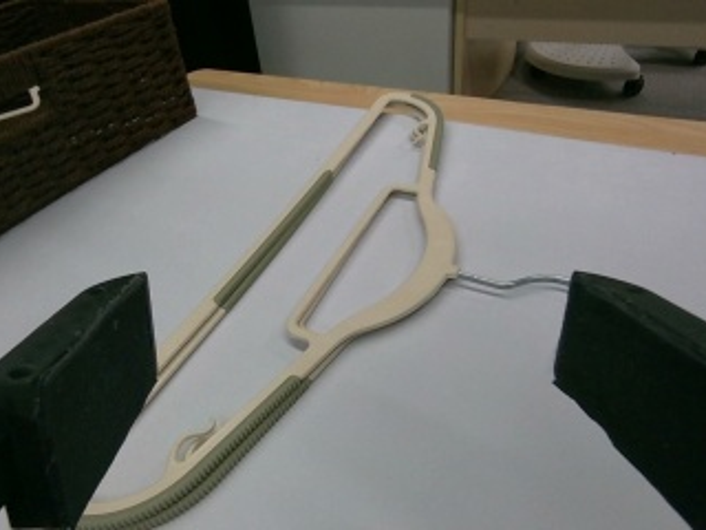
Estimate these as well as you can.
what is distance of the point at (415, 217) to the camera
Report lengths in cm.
33.9

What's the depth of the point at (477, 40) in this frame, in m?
1.519

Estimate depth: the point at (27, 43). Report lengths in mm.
560

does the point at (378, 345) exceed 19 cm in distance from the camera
yes

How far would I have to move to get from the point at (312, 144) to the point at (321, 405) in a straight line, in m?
0.268

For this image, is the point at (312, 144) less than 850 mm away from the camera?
yes

